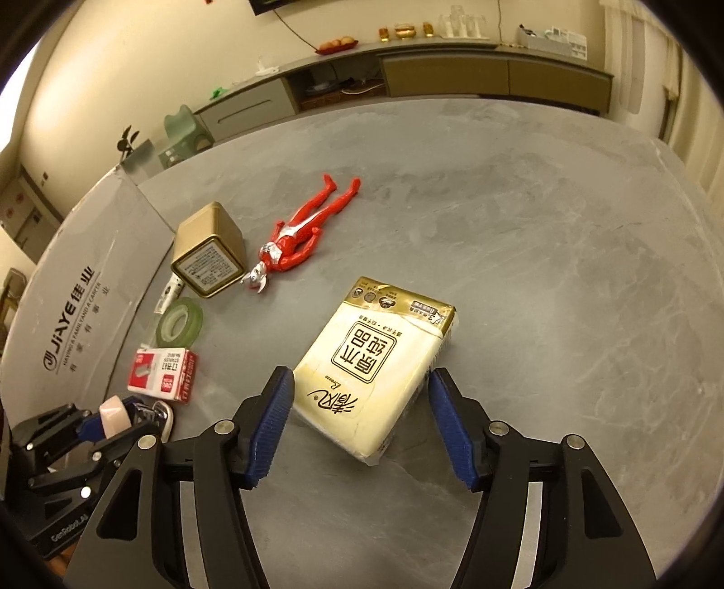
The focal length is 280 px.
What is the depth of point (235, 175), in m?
0.320
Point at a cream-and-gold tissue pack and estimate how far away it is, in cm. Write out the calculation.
Position in the image: (370, 359)
Opposite edges: (325, 435), (407, 291)
Apparent size = √((407 - 325)² + (435 - 291)²) = 166 px
Real size ≈ 7.2 cm
Depth = focal length × real size / apparent size = 280 × 7.2 / 166 = 12.1 cm
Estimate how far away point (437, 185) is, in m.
0.206
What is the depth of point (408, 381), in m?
0.106
